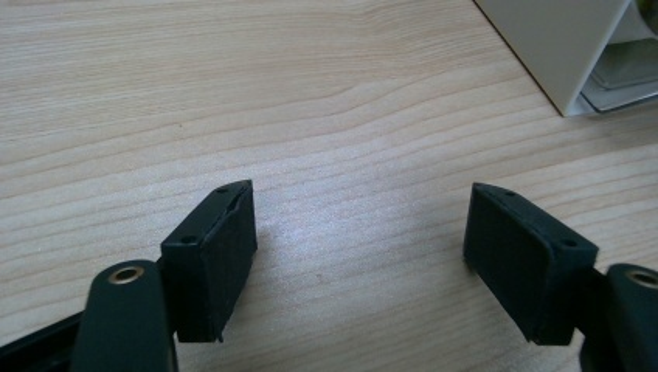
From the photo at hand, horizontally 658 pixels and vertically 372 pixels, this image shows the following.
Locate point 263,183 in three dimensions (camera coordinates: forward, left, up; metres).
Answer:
(0.119, 0.023, 0.001)

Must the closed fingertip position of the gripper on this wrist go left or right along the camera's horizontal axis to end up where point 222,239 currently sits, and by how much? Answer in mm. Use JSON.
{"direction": "left", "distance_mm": 32}

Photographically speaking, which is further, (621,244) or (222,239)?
(621,244)

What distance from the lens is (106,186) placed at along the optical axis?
11.7 centimetres

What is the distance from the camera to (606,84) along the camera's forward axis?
0.135 meters

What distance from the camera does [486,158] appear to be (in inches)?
4.98

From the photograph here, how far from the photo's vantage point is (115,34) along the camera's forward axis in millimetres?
155

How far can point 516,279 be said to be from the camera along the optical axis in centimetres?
6.9

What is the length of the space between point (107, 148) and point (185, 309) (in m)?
0.089

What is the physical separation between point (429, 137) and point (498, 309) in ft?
0.213

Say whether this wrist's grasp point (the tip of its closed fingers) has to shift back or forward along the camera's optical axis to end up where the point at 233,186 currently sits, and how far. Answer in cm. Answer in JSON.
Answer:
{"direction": "back", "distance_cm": 2.6}

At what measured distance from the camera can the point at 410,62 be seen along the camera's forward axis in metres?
0.151

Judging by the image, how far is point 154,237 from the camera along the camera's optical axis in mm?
109

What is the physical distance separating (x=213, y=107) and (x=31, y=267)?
0.079 metres

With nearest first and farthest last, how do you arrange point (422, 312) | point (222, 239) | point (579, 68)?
point (222, 239) < point (422, 312) < point (579, 68)

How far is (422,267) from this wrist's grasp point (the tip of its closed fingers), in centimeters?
2.8

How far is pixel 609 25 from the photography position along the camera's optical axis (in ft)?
0.364

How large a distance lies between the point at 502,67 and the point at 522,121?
0.031 m

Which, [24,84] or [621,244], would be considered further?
[24,84]

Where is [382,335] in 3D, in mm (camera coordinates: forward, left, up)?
(96, -15, -43)

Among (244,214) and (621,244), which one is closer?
(244,214)

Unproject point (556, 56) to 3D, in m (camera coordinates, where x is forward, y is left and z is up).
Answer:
(0.132, -0.090, 0.051)

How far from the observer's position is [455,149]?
0.421 feet

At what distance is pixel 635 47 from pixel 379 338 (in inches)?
5.62

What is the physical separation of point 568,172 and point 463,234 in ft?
0.166

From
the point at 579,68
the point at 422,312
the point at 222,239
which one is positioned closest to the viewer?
the point at 222,239

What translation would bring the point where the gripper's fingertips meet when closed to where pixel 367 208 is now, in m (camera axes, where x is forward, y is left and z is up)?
(0.002, -0.003, 0.000)
